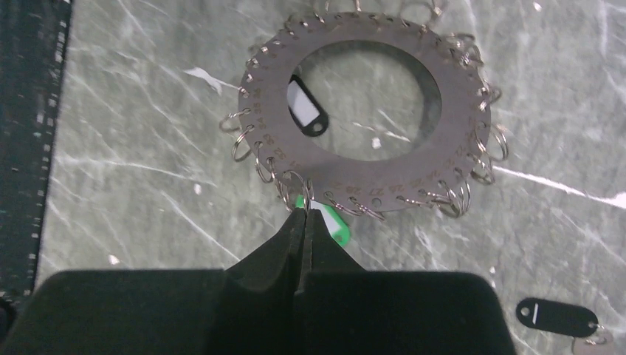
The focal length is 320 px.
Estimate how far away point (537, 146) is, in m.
0.209
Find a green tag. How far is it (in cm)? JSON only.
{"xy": [339, 229], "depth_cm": 23.6}
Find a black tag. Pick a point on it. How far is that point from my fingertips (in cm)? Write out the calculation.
Where the fingertips would meet: pixel (306, 216), depth ≈ 14.9 cm
Black tag: pixel (555, 317), depth ≈ 22.0 cm
Forward = object depth − fingertip depth = 22.0 − 14.9 = 7.1 cm
Right of the fingertips ≈ 17.0 cm
Down from the fingertips ≈ 8.0 cm
Total distance = √(forward² + right² + down²) = √(7.1² + 17.0² + 8.0²) = 20.1 cm
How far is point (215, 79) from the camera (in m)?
0.237
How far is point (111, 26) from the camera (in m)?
0.245
